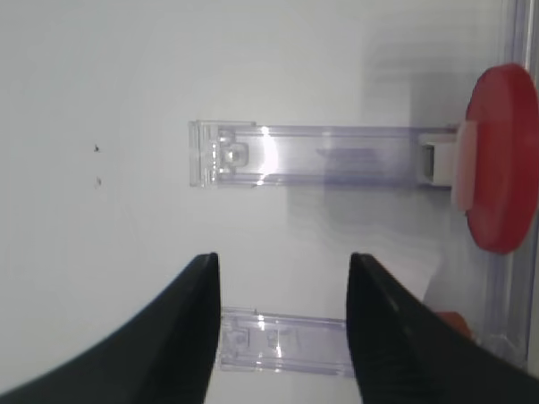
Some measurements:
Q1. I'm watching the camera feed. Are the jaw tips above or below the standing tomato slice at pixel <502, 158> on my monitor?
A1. The jaw tips appear below the standing tomato slice at pixel <502, 158> in the photo.

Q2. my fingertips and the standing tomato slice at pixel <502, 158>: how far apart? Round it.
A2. My estimate: 4 inches.

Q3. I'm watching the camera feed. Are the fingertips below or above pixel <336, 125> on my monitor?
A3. In the photo, the fingertips are below pixel <336, 125>.

